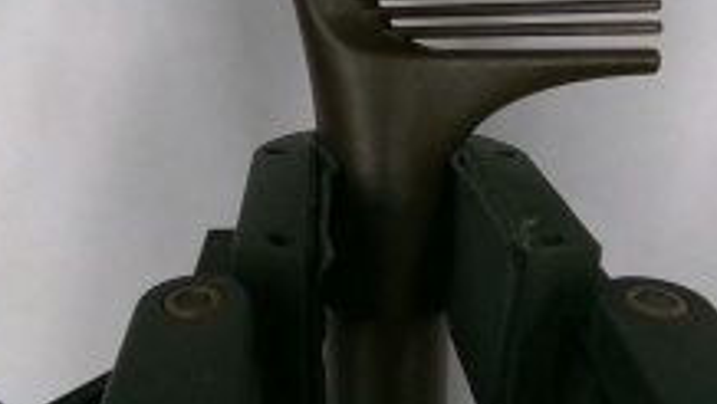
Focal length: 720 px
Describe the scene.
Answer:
A dark gripper holds a brownish comb upright by its handle, with the teeth pointing to the right. The background is plain and pale grey. Only part of the comb is in view.
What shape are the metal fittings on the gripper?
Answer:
Round, like rings
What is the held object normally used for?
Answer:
It is normally used for tidying and untangling hair.
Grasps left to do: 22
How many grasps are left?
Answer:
There are 22 grasps left to do.
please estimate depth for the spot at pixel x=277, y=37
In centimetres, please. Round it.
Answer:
about 14 cm
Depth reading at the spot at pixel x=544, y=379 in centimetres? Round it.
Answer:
about 8 cm
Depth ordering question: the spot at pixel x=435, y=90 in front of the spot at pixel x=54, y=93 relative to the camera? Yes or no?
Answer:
yes
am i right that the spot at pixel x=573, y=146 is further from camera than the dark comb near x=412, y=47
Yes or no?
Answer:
yes
